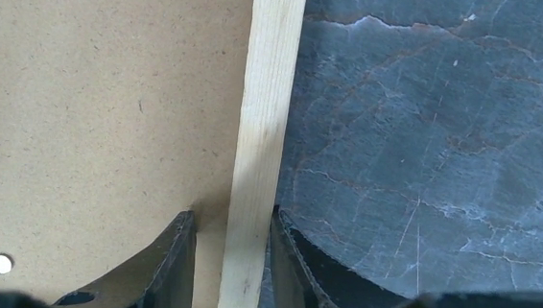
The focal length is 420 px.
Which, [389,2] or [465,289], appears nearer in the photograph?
[389,2]

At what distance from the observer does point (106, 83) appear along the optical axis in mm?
137

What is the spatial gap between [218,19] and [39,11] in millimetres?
58

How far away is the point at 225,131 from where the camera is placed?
0.471 ft

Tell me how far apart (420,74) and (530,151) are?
0.05m

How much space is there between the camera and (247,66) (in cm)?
13.3

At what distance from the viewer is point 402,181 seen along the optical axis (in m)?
0.16

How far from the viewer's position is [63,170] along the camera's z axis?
0.15 m

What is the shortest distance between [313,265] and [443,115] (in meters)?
0.09

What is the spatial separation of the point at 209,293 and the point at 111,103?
0.08m

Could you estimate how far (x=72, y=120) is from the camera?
0.14 m

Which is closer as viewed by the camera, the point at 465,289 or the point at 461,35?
the point at 461,35

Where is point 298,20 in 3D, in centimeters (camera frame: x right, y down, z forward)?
(0.8, -4.1, 13.0)

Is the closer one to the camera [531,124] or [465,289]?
[531,124]

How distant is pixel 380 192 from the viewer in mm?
160

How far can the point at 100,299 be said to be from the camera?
67 millimetres

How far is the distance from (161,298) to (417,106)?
0.368 ft

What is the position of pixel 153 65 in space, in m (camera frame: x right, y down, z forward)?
(-0.039, -0.029, 0.136)

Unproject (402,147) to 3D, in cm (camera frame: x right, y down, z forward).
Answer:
(4.7, -0.2, 15.5)

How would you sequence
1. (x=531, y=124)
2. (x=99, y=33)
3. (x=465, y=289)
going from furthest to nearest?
(x=465, y=289)
(x=531, y=124)
(x=99, y=33)

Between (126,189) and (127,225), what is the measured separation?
1.5 cm

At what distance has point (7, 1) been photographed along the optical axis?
0.13 meters

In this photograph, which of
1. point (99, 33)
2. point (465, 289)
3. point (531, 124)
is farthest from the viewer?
point (465, 289)
